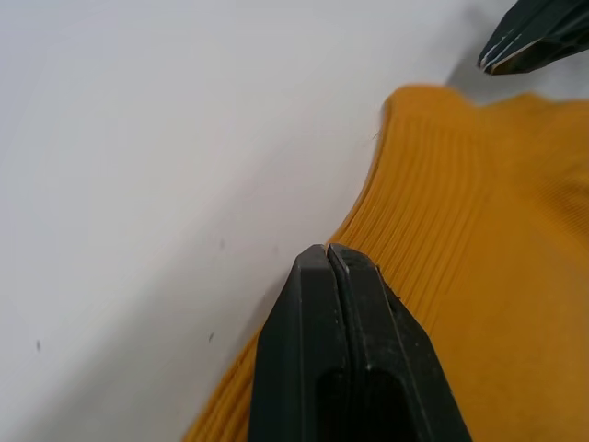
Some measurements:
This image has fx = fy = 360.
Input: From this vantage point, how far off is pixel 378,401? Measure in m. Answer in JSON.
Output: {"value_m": 0.057}
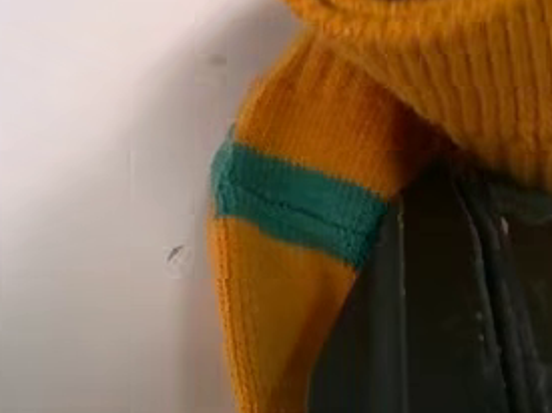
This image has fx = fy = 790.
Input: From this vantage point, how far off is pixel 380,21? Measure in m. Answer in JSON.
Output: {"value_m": 0.065}
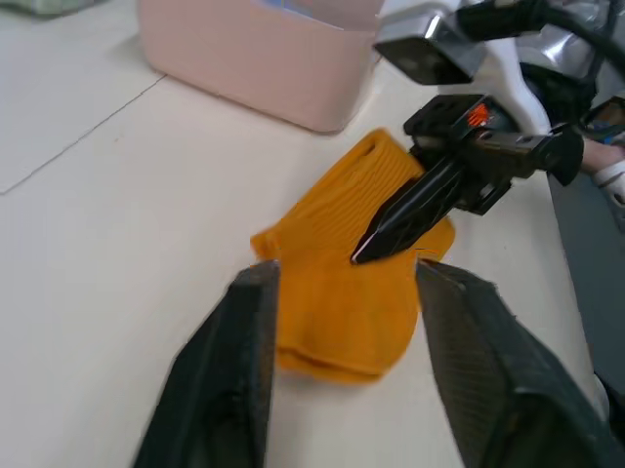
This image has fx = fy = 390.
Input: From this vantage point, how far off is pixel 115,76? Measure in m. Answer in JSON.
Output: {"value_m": 0.363}
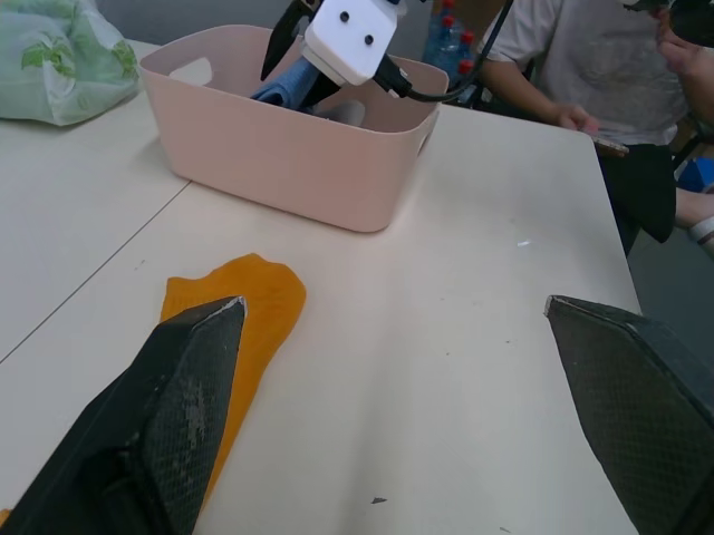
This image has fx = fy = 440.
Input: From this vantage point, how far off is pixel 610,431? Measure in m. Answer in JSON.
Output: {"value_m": 0.075}
